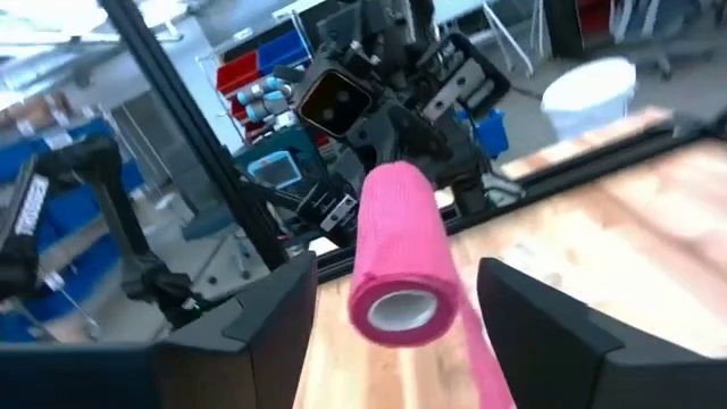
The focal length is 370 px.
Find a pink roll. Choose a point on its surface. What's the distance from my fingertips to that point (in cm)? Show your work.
Where the fingertips would meet: pixel (401, 267), depth ≈ 10.9 cm
Pink roll: pixel (407, 300), depth ≈ 12.5 cm
Ahead = object depth − fingertip depth = 12.5 − 10.9 = 1.6 cm
Right of the fingertips ≈ 0.4 cm
Down from the fingertips ≈ 1.4 cm
Straight-line distance = √(ahead² + right² + down²) = √(1.6² + 0.4² + 1.4²) = 2.2 cm
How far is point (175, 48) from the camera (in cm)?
418.7
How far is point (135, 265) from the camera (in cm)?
64.9
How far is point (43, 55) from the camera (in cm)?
362.4
